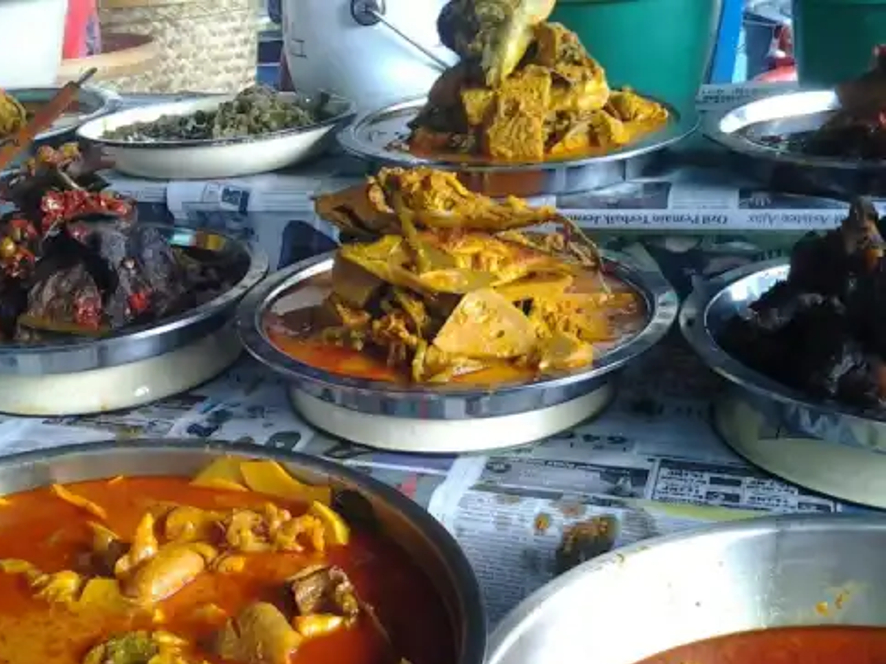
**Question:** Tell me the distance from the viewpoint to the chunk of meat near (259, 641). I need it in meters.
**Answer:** About 0.920 m from the camera.

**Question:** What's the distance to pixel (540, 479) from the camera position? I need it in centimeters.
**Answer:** Somewhere near 108.3 cm.

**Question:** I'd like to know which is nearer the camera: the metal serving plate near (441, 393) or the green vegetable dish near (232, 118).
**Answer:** Going with the metal serving plate.

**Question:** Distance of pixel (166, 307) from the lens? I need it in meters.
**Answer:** Estimated at 1.217 m.

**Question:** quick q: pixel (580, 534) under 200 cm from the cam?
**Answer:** Yep.

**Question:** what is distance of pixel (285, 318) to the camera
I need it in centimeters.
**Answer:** Looks like 119.8 cm.

